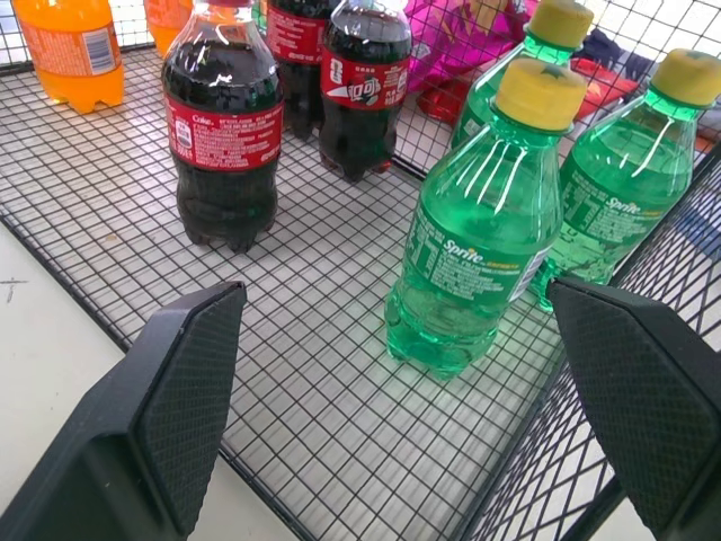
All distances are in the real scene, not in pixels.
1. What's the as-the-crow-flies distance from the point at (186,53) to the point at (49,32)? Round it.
17 cm
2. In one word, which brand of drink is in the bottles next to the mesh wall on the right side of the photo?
Sprite
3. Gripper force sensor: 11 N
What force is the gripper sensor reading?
11 N
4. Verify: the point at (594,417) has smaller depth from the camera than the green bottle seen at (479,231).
Yep
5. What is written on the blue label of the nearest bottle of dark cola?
The label on that bottle is red, not blue, and it says Coke.
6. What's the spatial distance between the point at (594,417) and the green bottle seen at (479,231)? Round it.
10 cm
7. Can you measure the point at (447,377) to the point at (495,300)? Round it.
7 cm
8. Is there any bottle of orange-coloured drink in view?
Yes, there is.
